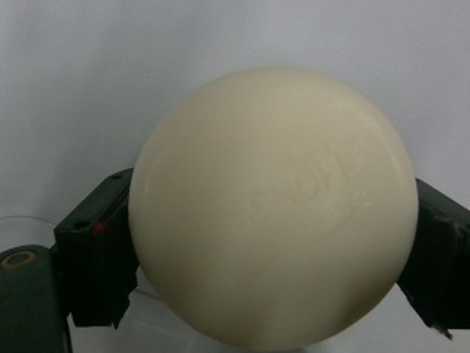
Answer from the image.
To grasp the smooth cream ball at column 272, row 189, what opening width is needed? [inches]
about 2.6 in
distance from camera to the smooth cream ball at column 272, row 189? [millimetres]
about 67 mm
